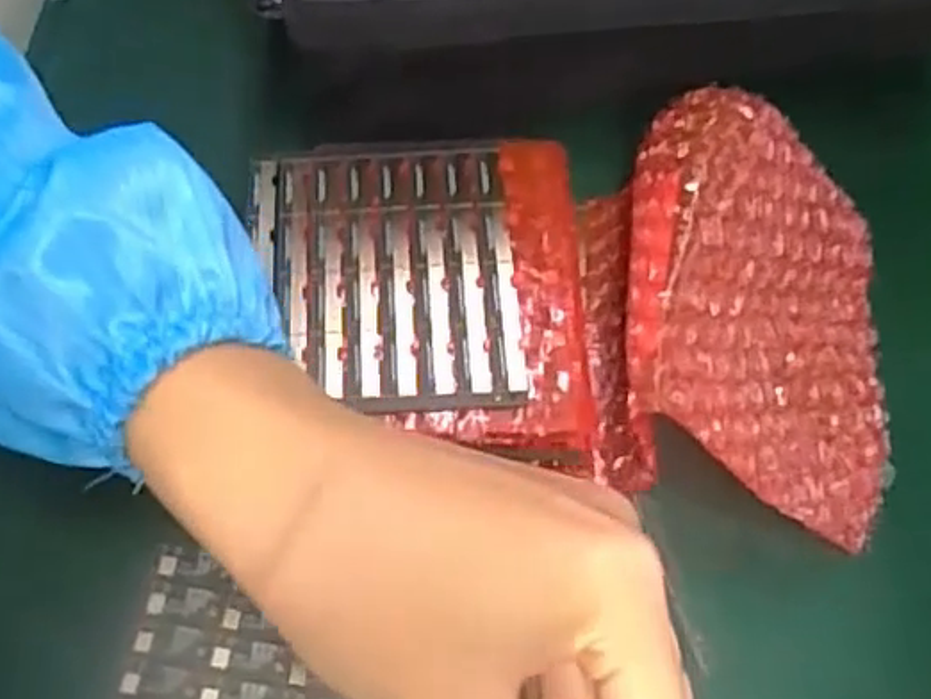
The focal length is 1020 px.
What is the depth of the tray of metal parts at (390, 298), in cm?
36.6
